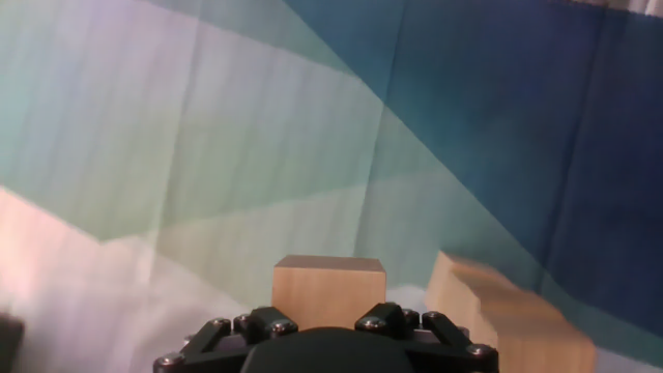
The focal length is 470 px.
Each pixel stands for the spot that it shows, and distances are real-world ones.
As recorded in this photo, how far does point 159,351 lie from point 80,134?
0.845 feet

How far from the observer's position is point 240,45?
0.512m

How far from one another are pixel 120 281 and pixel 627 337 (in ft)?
1.846

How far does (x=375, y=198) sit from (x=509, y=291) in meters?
0.173

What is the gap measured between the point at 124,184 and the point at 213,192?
9.9cm

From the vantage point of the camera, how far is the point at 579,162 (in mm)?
506

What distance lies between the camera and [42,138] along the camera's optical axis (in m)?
0.523

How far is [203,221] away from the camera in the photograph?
0.521m

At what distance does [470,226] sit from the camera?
51.3 centimetres

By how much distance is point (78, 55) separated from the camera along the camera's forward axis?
51.8cm

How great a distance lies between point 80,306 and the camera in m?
0.528

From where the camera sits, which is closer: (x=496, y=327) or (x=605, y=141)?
(x=496, y=327)

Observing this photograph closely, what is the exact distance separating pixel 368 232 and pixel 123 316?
0.289 metres

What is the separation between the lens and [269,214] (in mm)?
519

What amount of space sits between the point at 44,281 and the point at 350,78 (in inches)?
16.19

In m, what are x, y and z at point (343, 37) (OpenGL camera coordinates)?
(0.010, 0.156, -0.508)

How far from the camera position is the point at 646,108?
19.74 inches

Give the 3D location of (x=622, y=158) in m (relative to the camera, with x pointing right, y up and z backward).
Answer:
(0.308, 0.026, -0.505)

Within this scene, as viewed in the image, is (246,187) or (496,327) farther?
(246,187)

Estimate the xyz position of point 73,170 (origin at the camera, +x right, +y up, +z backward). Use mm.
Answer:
(-291, 13, -523)

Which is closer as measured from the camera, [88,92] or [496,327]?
[496,327]
